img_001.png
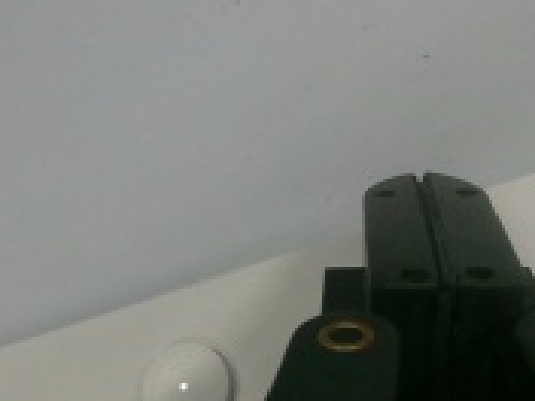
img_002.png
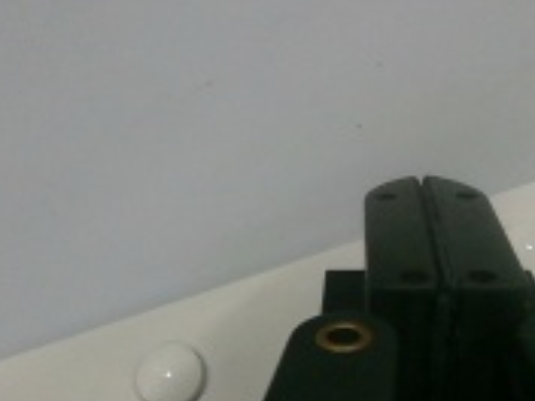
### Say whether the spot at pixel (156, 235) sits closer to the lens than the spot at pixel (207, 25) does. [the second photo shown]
Yes

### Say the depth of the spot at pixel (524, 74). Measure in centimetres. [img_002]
21.0 centimetres.

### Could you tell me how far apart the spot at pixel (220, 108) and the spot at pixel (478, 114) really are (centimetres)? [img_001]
I'd say 6.2 centimetres.

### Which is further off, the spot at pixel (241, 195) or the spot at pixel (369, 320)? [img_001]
The spot at pixel (241, 195) is further.

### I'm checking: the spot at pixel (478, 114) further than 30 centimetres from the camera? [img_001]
No

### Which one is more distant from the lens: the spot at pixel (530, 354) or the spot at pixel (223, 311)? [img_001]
It's the spot at pixel (223, 311).

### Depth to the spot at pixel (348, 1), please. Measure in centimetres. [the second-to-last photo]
The camera is 17.5 centimetres from the spot at pixel (348, 1).

